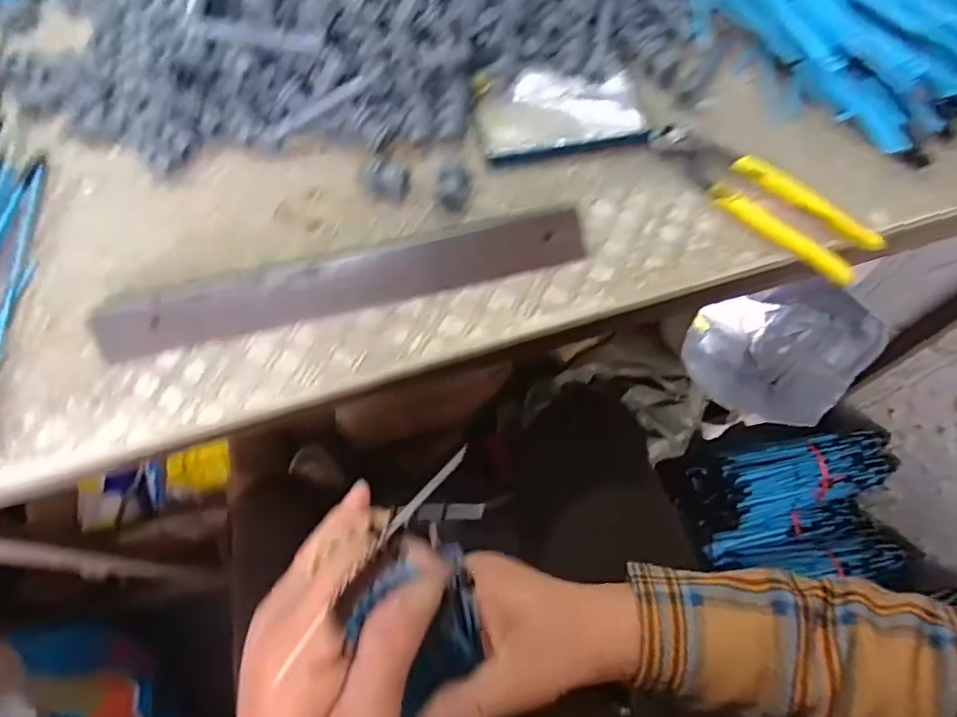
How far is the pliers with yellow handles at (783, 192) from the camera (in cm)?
39.0
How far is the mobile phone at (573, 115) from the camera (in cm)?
42.6
